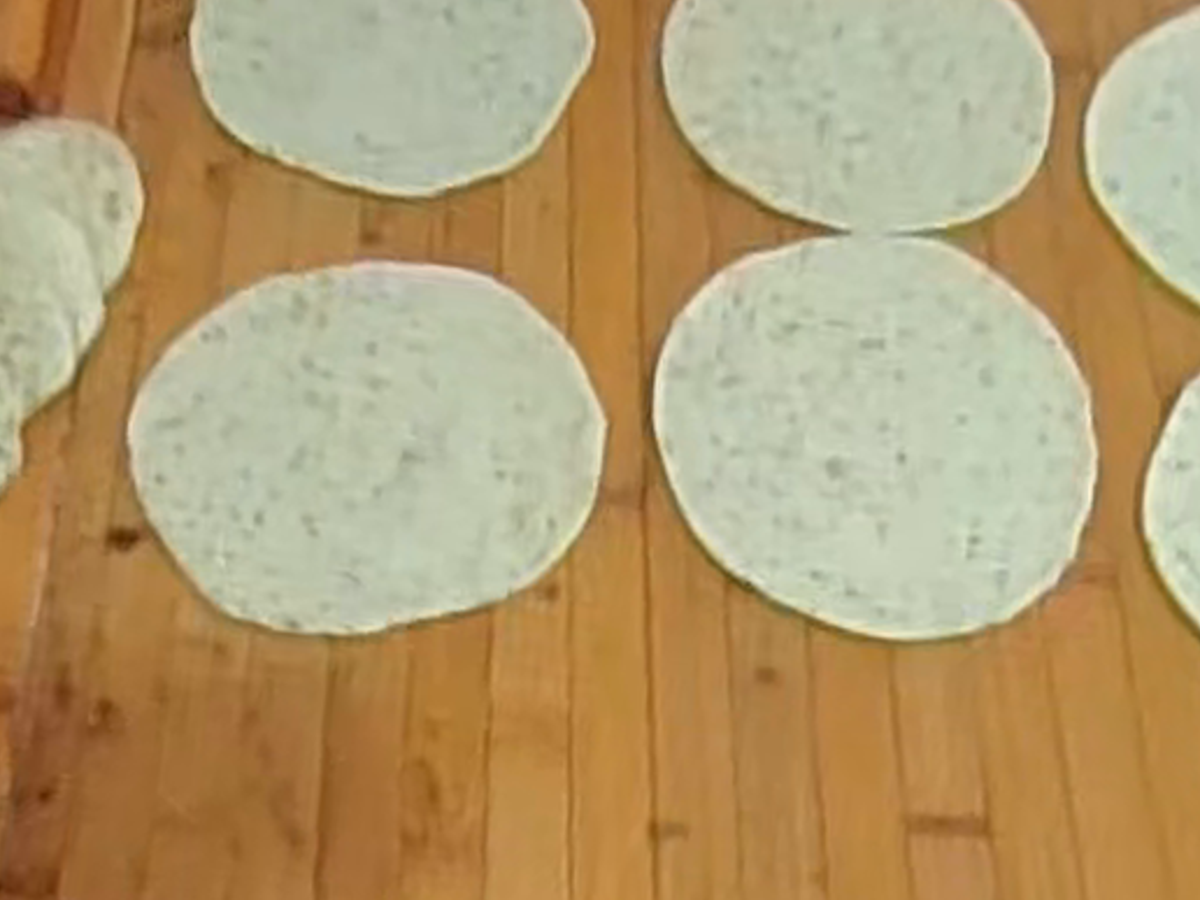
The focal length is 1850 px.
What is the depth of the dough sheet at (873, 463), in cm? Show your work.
Edges: (655, 438), (1097, 441)
Actual size ~ 13.0 cm
Size in the image = sqrt((1097 - 655)**2 + (441 - 438)**2) = 442 px
Distance from the camera = focal length * actual size / size in the image = 1850 * 13.0 / 442 = 54.4 cm
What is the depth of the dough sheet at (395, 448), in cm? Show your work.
Edges: (124, 442), (607, 442)
Actual size ~ 14.2 cm
Size in the image = 607 - 124 = 483 px
Distance from the camera = focal length * actual size / size in the image = 1850 * 14.2 / 483 = 54.4 cm
